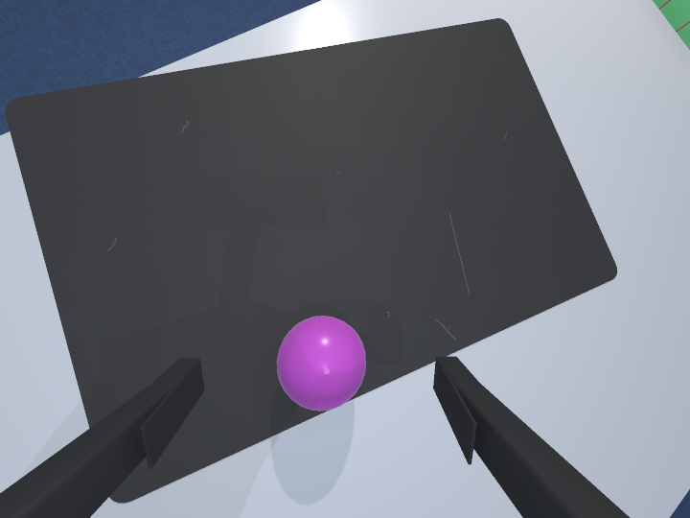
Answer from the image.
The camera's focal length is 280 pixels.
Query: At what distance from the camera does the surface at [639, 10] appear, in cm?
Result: Around 32.9cm
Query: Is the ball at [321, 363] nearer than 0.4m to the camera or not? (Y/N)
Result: Y
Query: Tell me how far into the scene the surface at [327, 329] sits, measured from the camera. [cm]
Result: Around 16.6cm
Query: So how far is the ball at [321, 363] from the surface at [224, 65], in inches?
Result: Around 9.5in
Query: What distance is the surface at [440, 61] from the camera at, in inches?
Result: Around 10.5in
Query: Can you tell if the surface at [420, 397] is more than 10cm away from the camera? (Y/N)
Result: Y
